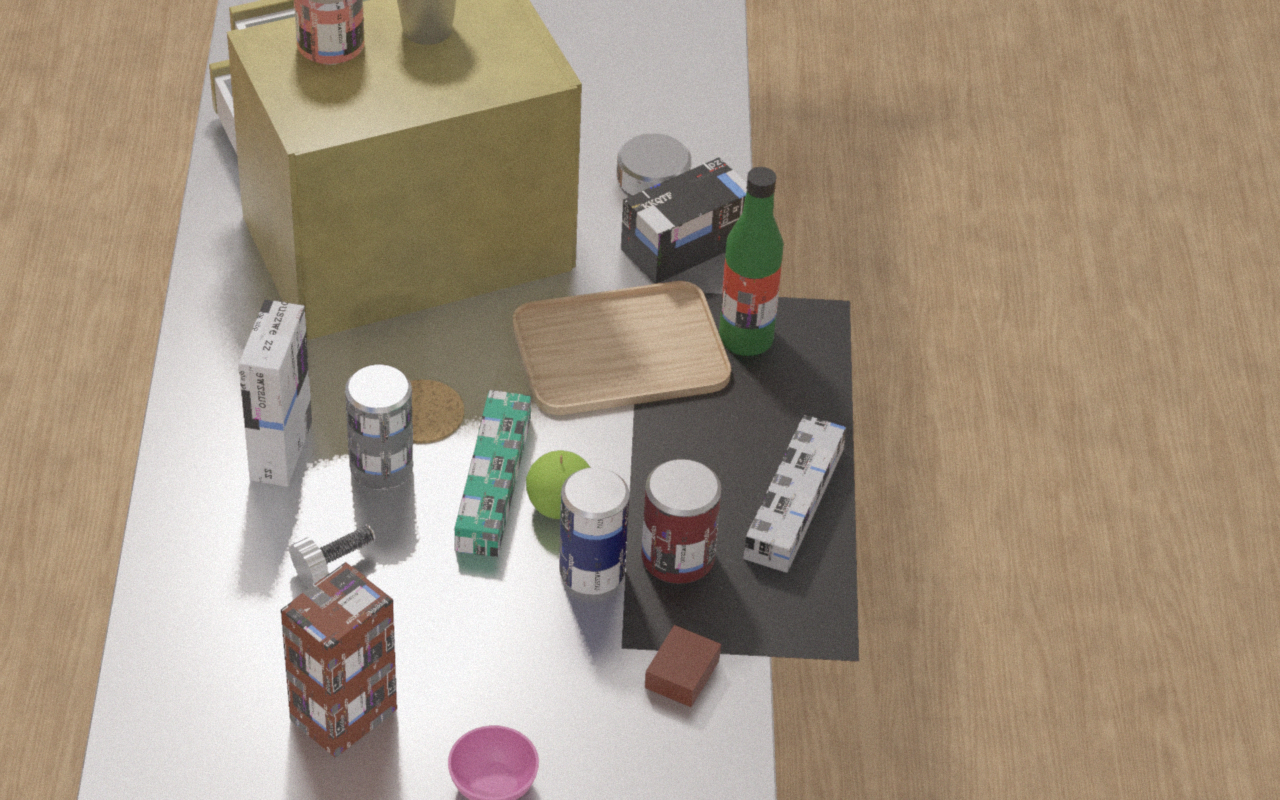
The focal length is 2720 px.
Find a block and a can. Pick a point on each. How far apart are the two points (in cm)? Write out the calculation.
Block: at (682, 666), depth ≈ 260.2 cm
Can: at (379, 427), depth ≈ 270.5 cm
Gap in the image plane ≈ 37.6 cm
Depth gap = 270.5 − 260.2 = 10.3 cm
Total distance = √(gap in the image plane² + depth gap²) = √(37.6² + 10.3²) = 39.0 cm
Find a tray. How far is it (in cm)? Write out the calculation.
Location: (620, 347)
Edges: (523, 361), (717, 332)
Apparent size = √((717 − 523)² + (361 − 332)²) = 196 px
Physical size ≈ 21.4 cm
Distance = focal length × physical size ÷ apparent size = 2720 × 21.4 ÷ 196 = 297.0 cm
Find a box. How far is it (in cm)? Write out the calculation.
Location: (275, 392)
Edges: (269, 300), (281, 485)
Apparent size = √((281 − 269)² + (485 − 300)²) = 185 px
Physical size ≈ 19.5 cm
Distance = focal length × physical size ÷ apparent size = 2720 × 19.5 ÷ 185 = 286.7 cm
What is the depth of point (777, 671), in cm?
351.3
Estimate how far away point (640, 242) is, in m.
2.99
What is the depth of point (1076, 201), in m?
4.17
